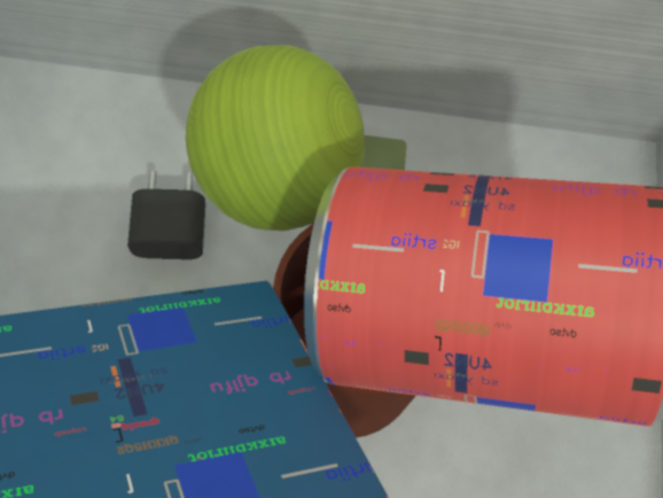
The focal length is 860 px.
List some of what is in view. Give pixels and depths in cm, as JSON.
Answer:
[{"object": "plug", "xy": [166, 222], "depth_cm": 42.5}, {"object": "can", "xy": [504, 292], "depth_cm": 24.7}]

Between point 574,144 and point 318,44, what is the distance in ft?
0.512

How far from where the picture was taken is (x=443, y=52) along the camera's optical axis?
1.420ft

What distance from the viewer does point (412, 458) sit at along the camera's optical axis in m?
0.416

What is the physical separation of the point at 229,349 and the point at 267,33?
20.2cm

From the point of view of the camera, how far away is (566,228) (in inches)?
9.82

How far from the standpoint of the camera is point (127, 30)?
1.453 feet

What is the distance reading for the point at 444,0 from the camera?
39.6cm

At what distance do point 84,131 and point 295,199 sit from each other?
199mm

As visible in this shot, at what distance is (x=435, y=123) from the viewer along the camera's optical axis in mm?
485

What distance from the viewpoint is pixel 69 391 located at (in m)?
0.263

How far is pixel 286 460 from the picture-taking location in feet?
0.817

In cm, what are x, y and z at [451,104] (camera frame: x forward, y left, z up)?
(47.7, -6.5, 7.9)

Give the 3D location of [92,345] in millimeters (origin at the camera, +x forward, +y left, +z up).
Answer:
(282, 79, -32)
